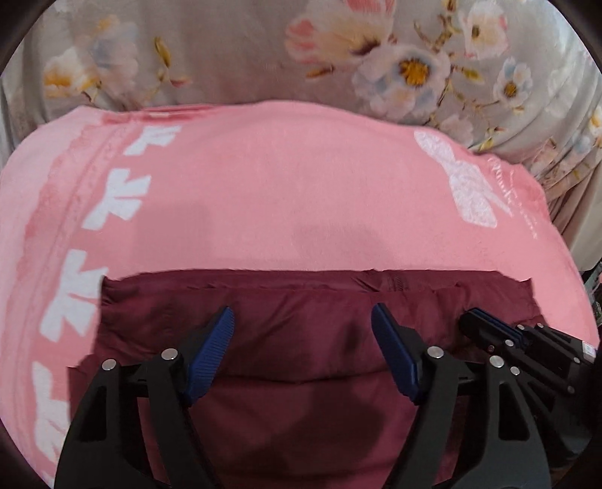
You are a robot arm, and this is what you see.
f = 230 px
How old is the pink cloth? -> Can't tell from the photo.
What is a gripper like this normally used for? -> It is normally used to grasp, hold and move objects.
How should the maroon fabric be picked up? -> Pinch a fold gently and lift slowly so the fabric doesn't snag or slip.
Camera-to-floral sheet @ (226, 53) range? I need it in cm. Number only. -> 27.0
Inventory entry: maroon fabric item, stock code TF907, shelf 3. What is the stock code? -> The stock code is TF907.
What's the spatial distance between the pink blanket @ (301, 196) and the spot at (364, 269)? I need it in cm. Number only. -> 11.8
